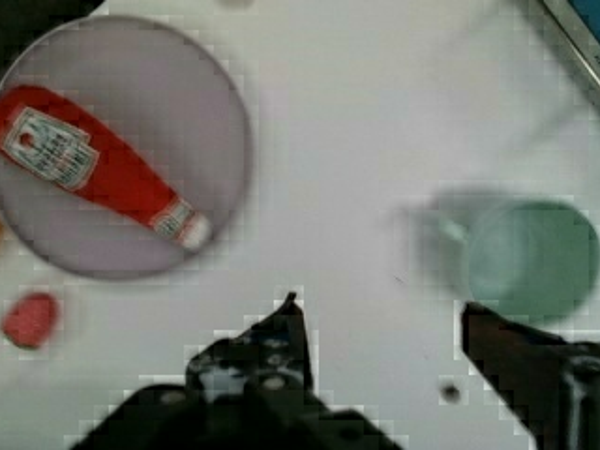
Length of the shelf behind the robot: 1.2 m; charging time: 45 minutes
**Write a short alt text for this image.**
A robot gripper's view of a white surface with a red bottle on a plate, a green cup and a small red object.

**What distance separates the surface at (152, 323) from the camera? Measure in cm.**
around 55.1 centimetres

**In this photo, does the green cup at pixel (533, 257) lie less than 130 centimetres from the point the shot was taken from? Yes or no?**
yes

**Is the camera more than 30 centimetres away from the surface at (267, 282)? Yes or no?**
yes

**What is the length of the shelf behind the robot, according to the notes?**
1.2 m

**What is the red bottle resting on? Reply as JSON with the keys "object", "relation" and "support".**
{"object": "red bottle", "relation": "on", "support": "round grey plate"}

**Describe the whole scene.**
The camera looks down at a white surface, with the dark fingers of a gripper along the bottom edge. At the upper left, a red ketchup bottle lies on a round greyish plate, with a small red object that looks like a strawberry below it. A green cup is on the right, and part of a blue and metallic object shows in the top right corner.

